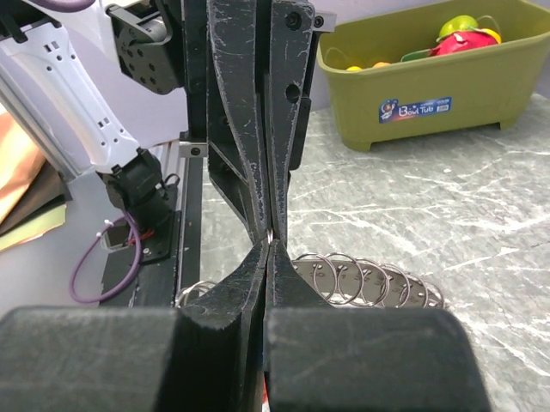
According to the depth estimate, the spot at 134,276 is 531 mm from the camera.
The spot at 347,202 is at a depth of 561 mm.
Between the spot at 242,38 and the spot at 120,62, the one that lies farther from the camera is the spot at 120,62.
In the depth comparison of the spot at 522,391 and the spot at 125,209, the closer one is the spot at 522,391.
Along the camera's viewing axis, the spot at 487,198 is 503 mm out.
